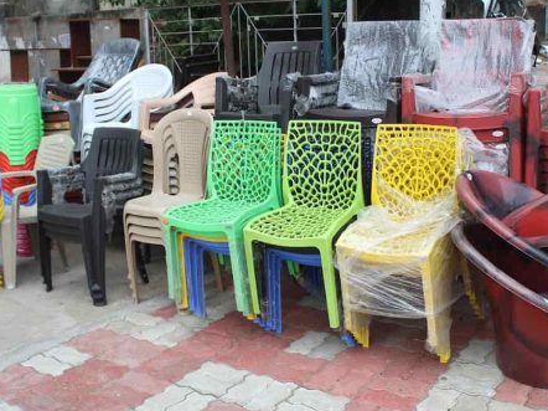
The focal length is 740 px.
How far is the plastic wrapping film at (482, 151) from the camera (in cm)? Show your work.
Endpoints: (459, 151), (508, 151)
True size ≈ 27.9 cm
Apparent size = 508 - 459 = 49 px
Distance = focal length · true size / apparent size = 740 · 27.9 / 49 = 421.3 cm
